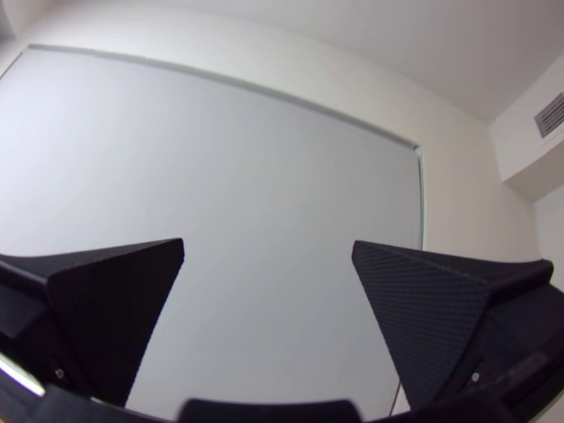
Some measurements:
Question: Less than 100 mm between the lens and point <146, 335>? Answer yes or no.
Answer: Yes

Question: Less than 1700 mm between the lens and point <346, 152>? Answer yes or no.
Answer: Yes

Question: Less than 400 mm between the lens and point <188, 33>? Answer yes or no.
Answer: No

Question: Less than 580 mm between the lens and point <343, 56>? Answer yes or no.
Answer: No

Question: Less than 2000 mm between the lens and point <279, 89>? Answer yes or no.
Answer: Yes

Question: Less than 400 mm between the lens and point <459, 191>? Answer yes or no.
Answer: No

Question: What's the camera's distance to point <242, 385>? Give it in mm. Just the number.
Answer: 533

